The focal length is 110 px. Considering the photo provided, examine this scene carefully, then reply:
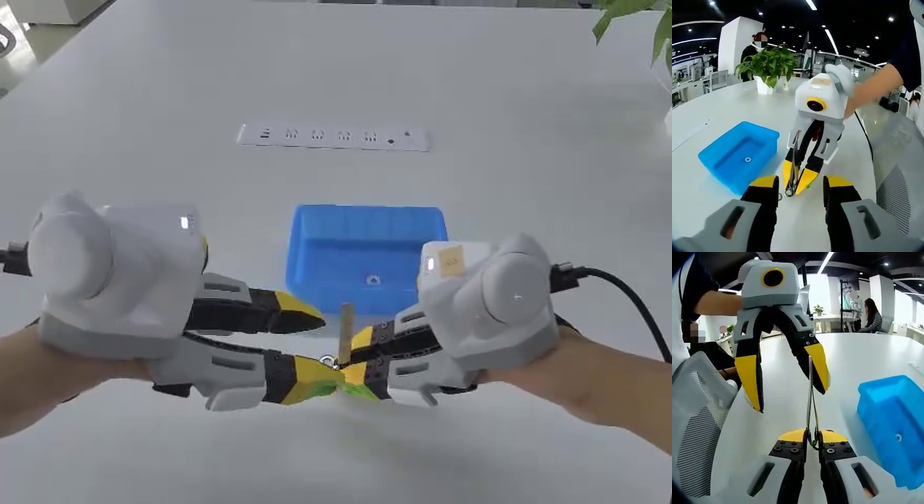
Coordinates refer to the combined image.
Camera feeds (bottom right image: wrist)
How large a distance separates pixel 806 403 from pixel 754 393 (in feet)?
0.426

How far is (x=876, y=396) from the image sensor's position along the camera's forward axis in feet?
0.500

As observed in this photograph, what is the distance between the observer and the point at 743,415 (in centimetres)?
19.8

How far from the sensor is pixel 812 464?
10.9 cm

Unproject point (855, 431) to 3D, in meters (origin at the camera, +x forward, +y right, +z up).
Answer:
(0.135, 0.083, -0.081)

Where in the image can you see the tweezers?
(810, 393)

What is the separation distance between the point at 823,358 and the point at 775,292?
102mm

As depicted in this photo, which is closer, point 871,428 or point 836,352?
point 871,428

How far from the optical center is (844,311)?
144.0cm

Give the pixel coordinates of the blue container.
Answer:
(918, 409)

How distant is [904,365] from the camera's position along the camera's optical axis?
0.800 ft

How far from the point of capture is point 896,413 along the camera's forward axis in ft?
0.433

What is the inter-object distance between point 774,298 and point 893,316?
4.667m

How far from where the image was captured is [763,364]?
0.378m

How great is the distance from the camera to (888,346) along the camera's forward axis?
0.387 metres

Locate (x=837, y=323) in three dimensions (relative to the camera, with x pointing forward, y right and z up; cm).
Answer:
(225.2, 87.2, 128.2)

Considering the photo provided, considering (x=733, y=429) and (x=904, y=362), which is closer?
(x=733, y=429)

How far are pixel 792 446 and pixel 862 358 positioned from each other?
0.342 meters

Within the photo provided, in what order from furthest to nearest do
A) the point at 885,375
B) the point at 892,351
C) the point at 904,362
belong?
the point at 892,351
the point at 904,362
the point at 885,375
